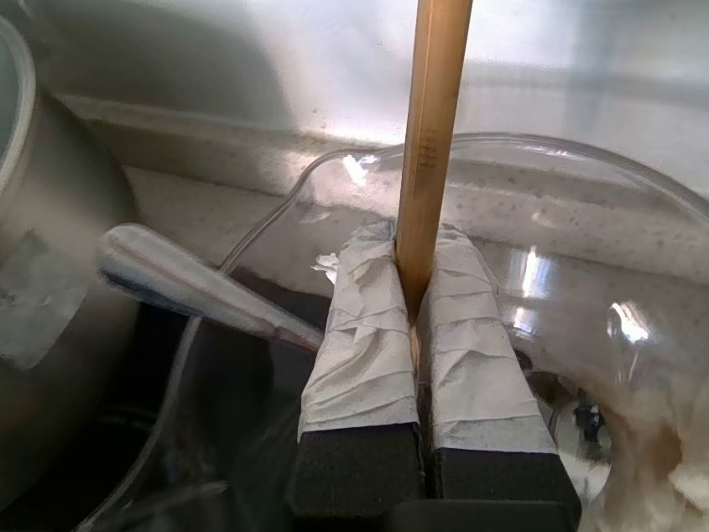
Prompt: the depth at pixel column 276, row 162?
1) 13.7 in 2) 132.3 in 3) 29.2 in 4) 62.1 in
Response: 1) 13.7 in

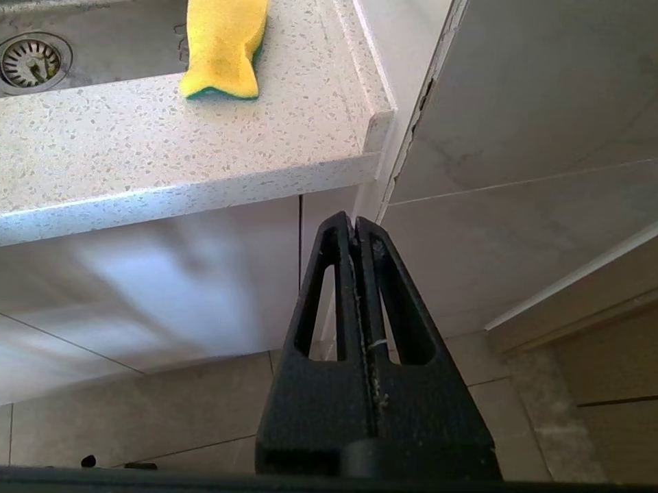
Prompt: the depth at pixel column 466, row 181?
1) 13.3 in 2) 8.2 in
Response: 1) 13.3 in

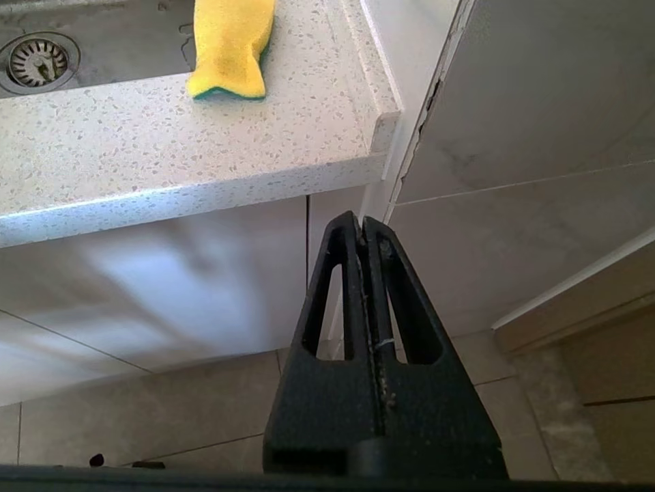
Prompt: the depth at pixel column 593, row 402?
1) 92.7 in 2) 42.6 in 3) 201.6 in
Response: 2) 42.6 in

